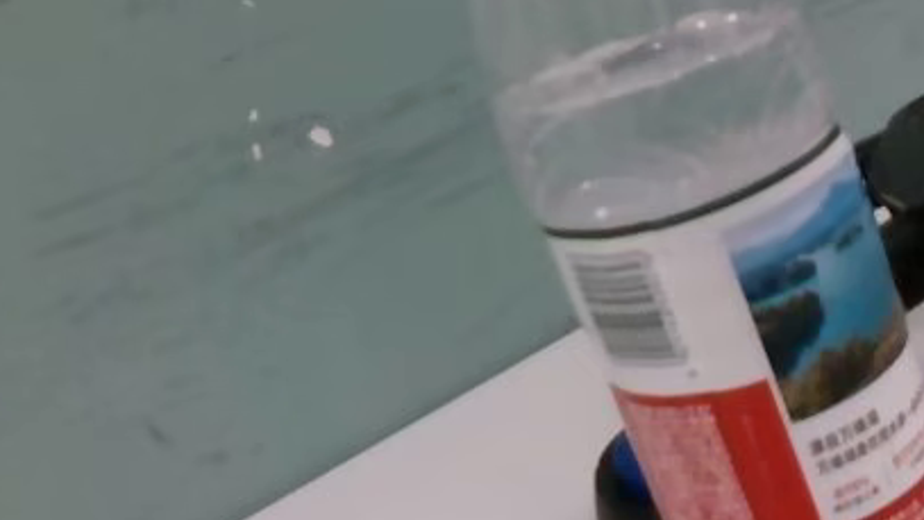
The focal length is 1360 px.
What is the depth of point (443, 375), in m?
0.575
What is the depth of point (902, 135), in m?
0.401
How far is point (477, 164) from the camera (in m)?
0.573
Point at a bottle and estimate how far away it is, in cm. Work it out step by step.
Pixel: (686, 173)
Edges: (536, 216), (827, 107)
Apparent size = sqrt((827 - 536)^2 + (216 - 107)^2) = 311 px
Physical size: about 6.0 cm
Depth = focal length * physical size / apparent size = 1360 * 6.0 / 311 = 26.2 cm
